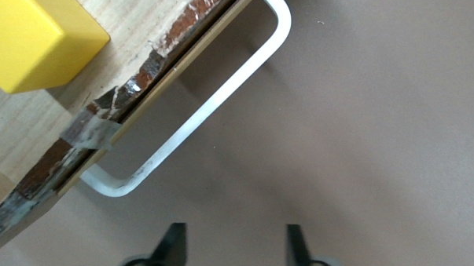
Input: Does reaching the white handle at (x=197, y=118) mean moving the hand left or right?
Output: The white handle at (x=197, y=118)? left.
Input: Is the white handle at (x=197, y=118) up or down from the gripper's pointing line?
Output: Move up.
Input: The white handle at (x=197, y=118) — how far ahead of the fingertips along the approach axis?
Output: Roughly 0.026 meters.
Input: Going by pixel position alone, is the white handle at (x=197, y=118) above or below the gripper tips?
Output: The white handle at (x=197, y=118) appears above the gripper tips in the picture.
